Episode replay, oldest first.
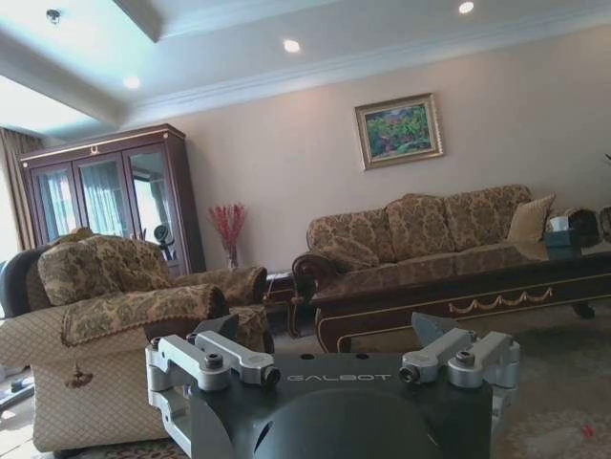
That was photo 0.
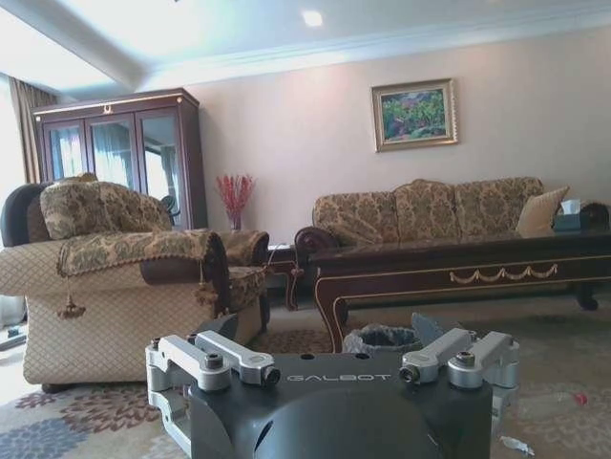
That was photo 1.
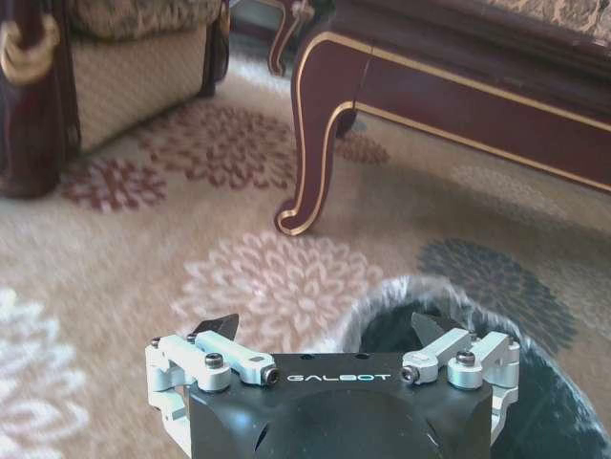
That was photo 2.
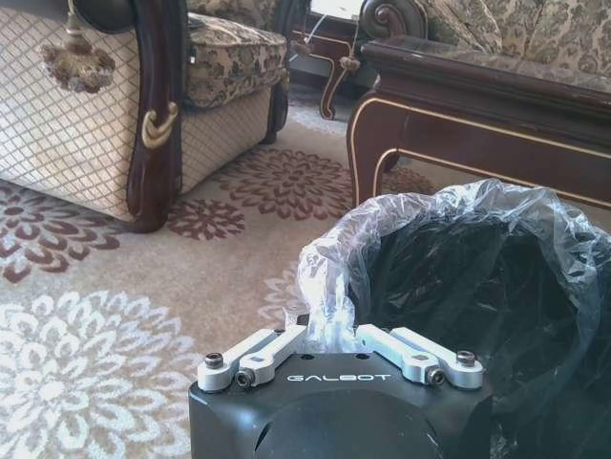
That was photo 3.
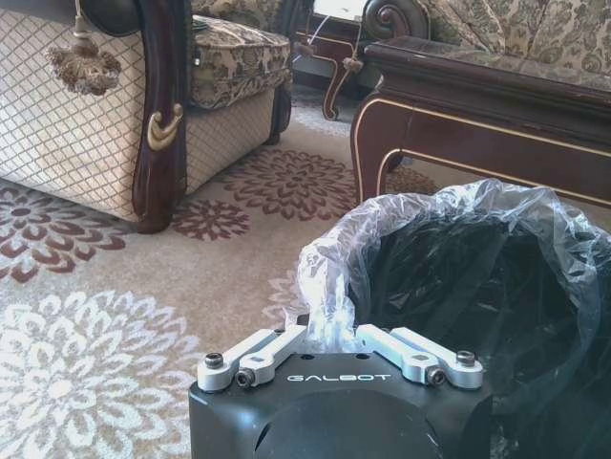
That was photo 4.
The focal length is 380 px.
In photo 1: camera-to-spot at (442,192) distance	3.33 m
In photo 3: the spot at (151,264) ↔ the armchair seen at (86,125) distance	0.32 m
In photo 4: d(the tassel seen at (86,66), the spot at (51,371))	0.48 m
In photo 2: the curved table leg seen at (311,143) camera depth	0.71 m
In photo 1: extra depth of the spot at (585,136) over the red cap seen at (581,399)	2.27 m
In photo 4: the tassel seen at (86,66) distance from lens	0.56 m
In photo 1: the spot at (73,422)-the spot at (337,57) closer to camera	The spot at (73,422)
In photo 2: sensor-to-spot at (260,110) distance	1.40 m
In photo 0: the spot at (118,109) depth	3.86 m
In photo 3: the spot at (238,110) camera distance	1.18 m
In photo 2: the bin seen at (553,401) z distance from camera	0.32 m
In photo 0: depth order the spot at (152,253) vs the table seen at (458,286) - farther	The spot at (152,253)
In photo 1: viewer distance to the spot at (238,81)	3.77 m
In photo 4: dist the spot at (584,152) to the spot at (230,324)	0.76 m
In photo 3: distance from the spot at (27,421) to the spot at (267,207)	0.75 m
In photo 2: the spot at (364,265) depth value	0.81 m
